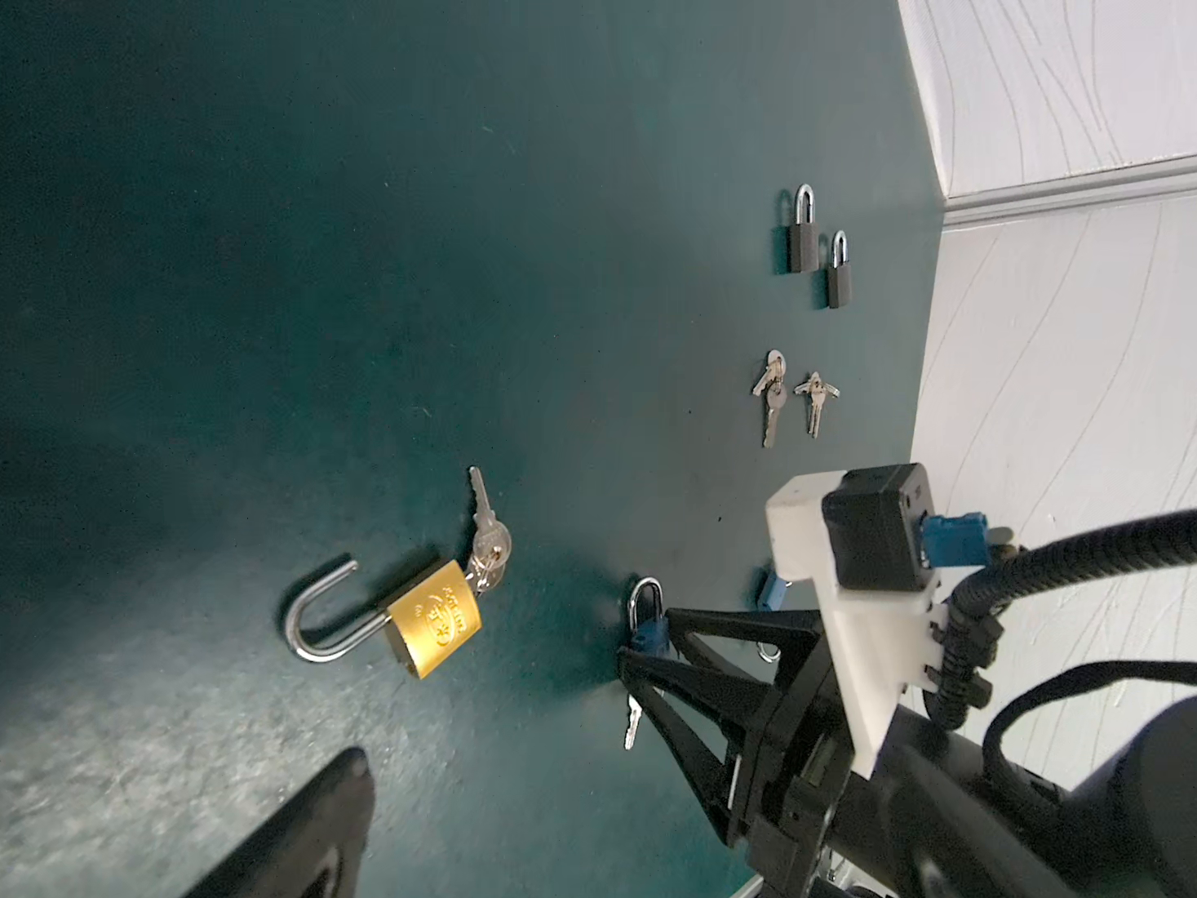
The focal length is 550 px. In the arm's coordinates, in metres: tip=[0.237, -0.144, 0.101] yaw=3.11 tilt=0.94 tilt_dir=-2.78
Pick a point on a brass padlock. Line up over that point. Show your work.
Brass padlock: at (434, 618)
Where the gripper would land: (351, 636)
Error right in the image ≈ 0.021 m
Error up in the image ≈ -0.001 m
Image right, in the arm's axes = (cos(yaw), sin(yaw)) = (cos(3.11), sin(3.11)) = (-1.000, 0.032)
Image up, in the arm's axes = (-sin(yaw), cos(yaw)) = (-0.032, -1.000)
Move = error right × image right + error up × image up = 0.021 × (-1.000, 0.032) + (-0.001) × (-0.032, -1.000) = (-0.021, 0.002) m
Goal = tip + move = (0.237, -0.144) + (-0.021, 0.002) = (0.216, -0.142) m
Length of the move = √((-0.021)² + 0.002²) = 0.021 m
Lined up before moving (within 0.02 m)? 0.021 ≥ 0.02, so no
